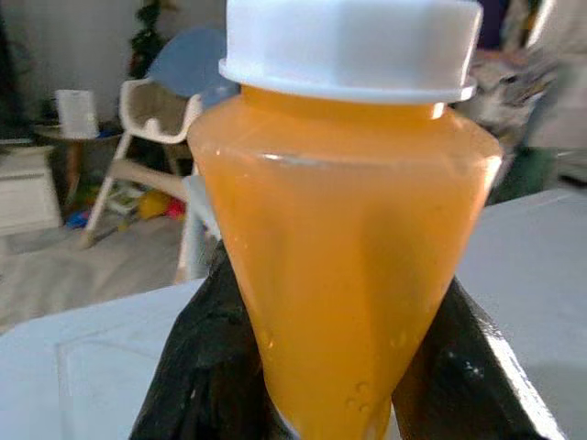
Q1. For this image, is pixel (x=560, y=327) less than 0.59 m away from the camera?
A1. Yes

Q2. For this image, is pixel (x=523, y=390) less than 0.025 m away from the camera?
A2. No

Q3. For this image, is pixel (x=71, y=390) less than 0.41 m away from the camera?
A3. Yes

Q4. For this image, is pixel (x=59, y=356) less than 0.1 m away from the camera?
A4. No

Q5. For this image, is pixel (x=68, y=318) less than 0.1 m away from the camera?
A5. No

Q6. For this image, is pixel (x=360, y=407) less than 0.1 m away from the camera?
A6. Yes

